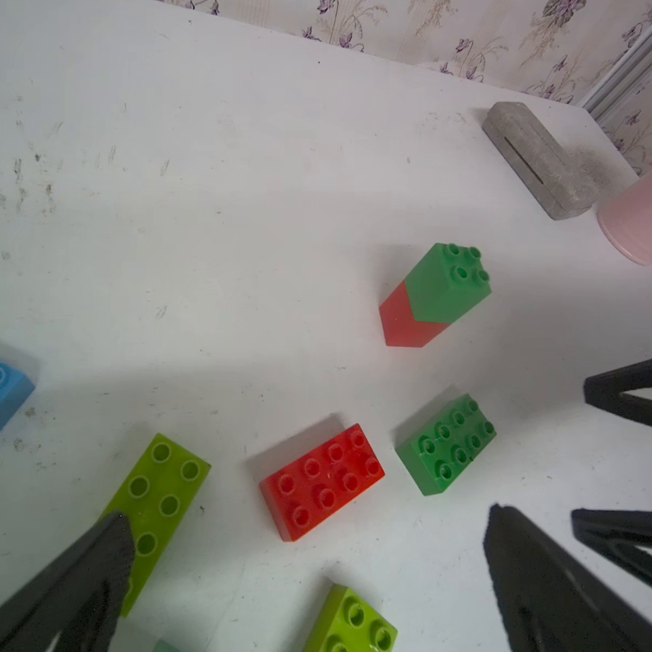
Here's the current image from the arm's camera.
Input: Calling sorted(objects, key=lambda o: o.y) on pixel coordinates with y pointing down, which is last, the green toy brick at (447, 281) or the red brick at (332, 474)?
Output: the red brick
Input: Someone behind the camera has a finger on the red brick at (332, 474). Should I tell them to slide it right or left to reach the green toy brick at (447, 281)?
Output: right
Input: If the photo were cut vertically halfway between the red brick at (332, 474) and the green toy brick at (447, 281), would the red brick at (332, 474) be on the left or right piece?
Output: left
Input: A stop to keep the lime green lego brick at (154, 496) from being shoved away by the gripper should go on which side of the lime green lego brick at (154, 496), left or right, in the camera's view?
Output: left
